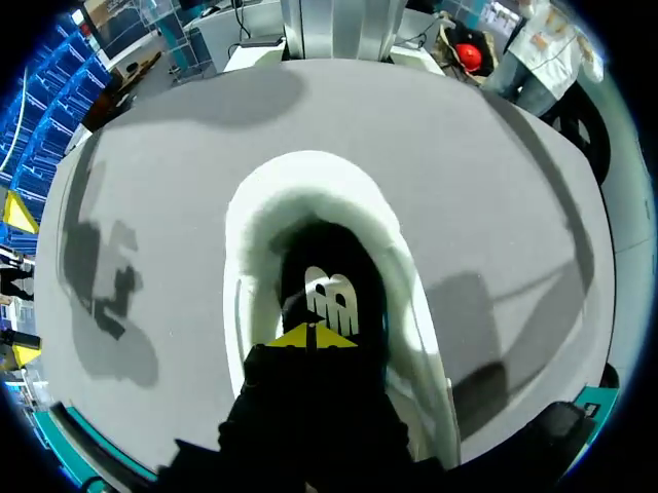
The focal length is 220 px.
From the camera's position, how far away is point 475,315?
151mm

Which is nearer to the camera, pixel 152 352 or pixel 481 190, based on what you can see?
pixel 152 352

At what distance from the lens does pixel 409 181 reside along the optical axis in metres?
0.180

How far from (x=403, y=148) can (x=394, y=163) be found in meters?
0.024

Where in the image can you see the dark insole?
(331,298)

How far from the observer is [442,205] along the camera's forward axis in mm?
174

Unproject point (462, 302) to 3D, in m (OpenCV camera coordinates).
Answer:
(0.123, 0.050, 0.154)

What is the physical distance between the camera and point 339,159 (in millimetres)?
180

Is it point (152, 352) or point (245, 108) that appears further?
point (245, 108)

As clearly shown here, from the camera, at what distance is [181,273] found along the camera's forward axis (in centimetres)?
16.5

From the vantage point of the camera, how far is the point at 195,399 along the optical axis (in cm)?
13.8

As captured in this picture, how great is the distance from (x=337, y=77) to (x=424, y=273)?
9.86 inches

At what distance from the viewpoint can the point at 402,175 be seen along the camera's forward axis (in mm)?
182

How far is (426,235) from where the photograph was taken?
16.8cm

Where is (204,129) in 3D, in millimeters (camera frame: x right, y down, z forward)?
(-134, -133, 201)

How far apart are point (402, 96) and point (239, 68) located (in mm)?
240

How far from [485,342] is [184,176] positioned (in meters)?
0.340

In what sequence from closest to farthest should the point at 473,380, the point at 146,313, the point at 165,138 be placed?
1. the point at 473,380
2. the point at 146,313
3. the point at 165,138
